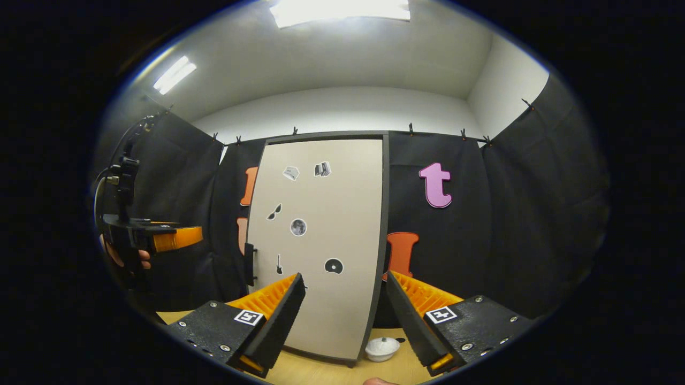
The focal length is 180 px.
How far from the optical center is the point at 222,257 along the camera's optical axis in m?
0.973

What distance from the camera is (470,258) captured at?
66.9 cm

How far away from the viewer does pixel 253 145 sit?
109.6 centimetres

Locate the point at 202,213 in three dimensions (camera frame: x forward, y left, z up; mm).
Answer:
(977, 1073, -144)

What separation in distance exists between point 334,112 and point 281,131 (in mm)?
532

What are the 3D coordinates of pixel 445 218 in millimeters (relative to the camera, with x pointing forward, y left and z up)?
(812, -557, -140)

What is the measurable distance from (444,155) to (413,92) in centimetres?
111.2

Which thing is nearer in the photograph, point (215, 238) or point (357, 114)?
point (215, 238)

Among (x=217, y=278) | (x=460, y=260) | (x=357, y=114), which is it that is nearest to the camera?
(x=460, y=260)

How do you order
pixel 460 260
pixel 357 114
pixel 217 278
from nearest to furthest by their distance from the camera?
pixel 460 260 → pixel 217 278 → pixel 357 114

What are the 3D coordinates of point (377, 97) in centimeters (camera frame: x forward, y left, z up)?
(142.6, -33.5, 111.8)

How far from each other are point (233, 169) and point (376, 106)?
138.1 cm

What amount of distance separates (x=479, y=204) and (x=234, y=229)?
1536 millimetres

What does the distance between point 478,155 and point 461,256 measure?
652 mm

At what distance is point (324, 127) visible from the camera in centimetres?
138.0

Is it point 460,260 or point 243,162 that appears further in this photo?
point 243,162

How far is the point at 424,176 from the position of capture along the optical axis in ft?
2.928

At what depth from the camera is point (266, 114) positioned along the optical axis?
4.820ft

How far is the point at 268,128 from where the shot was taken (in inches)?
56.43

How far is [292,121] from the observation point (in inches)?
56.71

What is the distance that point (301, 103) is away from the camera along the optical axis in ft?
4.903

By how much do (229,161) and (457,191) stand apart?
5.081ft
